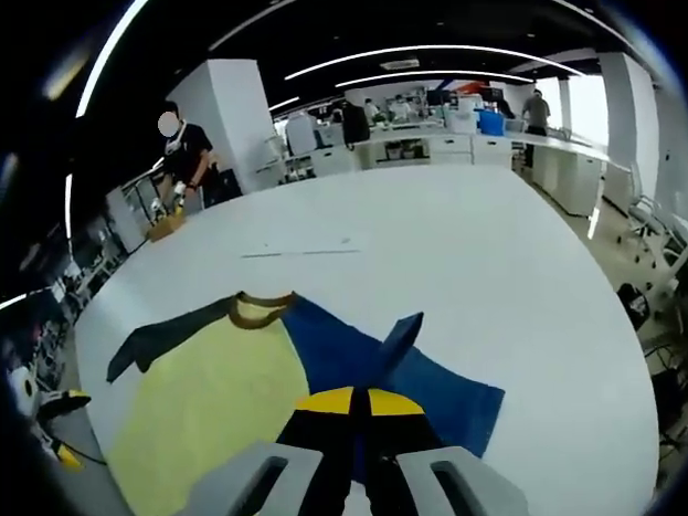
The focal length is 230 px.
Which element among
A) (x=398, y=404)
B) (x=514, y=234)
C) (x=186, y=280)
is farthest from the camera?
(x=186, y=280)

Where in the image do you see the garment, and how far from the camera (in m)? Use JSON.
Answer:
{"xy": [203, 400], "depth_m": 0.203}

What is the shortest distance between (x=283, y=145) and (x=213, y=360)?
2729 millimetres

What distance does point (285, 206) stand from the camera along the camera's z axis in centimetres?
75.8

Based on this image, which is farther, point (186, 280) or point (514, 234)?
point (186, 280)

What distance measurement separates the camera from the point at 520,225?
352mm

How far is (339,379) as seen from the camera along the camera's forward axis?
0.205 metres

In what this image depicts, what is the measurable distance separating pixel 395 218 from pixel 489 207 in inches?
8.55

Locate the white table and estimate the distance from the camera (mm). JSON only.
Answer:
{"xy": [435, 248], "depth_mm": 365}

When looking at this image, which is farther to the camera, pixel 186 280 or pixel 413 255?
pixel 186 280

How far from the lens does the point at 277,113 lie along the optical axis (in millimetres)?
4886

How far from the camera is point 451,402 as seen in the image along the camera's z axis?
14.2 centimetres

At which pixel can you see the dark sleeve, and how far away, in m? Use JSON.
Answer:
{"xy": [170, 335], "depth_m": 0.335}

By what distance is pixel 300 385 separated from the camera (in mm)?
200

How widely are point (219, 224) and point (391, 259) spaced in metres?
0.751

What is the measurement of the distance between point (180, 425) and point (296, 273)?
30.7 cm

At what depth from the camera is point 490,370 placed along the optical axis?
0.170 metres

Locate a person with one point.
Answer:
(182, 158)

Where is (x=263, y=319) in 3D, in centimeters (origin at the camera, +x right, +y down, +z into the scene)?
(-11.5, 8.6, 31.0)

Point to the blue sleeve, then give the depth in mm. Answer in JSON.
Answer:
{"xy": [380, 362], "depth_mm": 115}

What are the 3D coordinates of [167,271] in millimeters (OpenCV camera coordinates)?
(-592, 28, 621)

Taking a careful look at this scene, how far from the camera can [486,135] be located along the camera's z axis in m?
1.609
